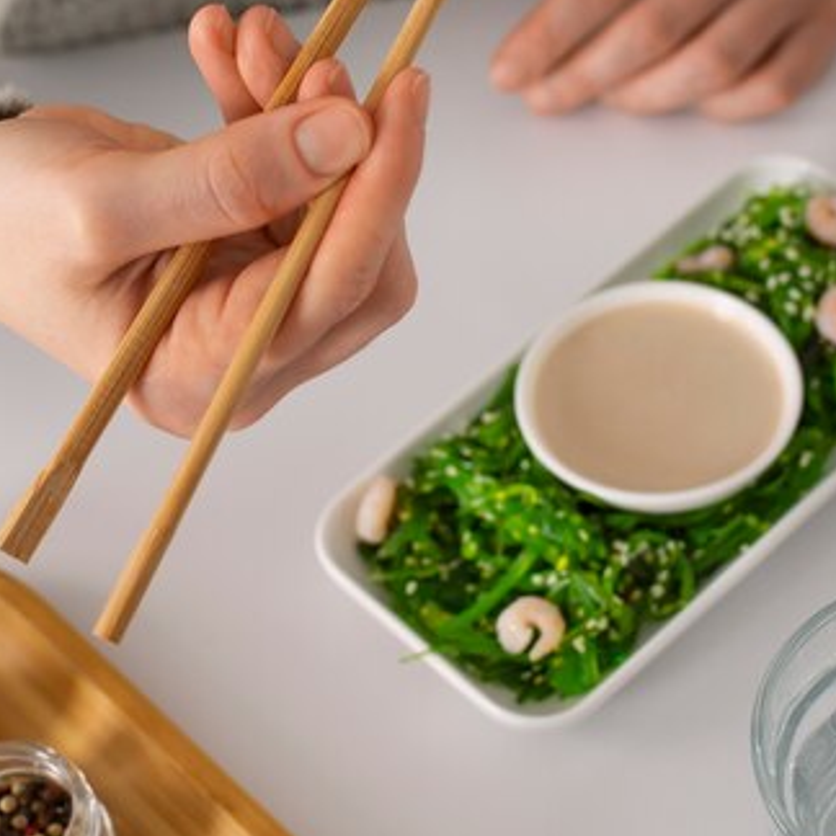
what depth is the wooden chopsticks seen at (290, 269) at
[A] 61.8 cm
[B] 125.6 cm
A
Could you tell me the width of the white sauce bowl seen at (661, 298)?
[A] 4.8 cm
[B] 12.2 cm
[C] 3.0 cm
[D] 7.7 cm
D
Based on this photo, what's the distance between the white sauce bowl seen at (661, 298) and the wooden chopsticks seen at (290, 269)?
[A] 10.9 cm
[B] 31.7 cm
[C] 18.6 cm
C
